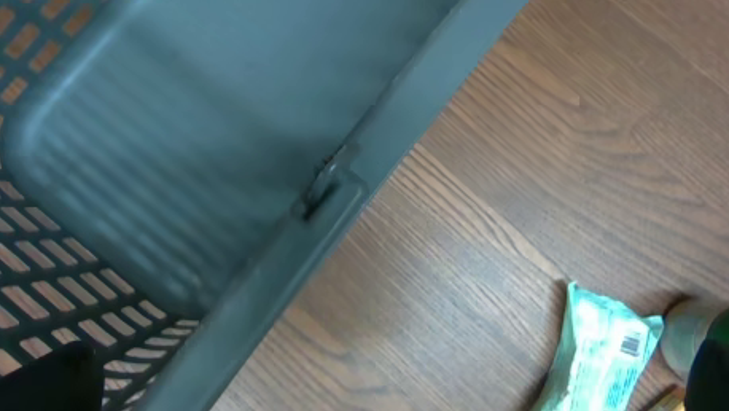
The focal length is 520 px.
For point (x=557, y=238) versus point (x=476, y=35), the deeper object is point (x=557, y=238).
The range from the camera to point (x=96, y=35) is 40 centimeters.
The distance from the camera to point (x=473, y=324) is 41 centimeters.
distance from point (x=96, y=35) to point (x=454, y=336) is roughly 36 centimeters
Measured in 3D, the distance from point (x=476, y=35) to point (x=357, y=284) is 28 centimeters.
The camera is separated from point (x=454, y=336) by 41 centimeters.
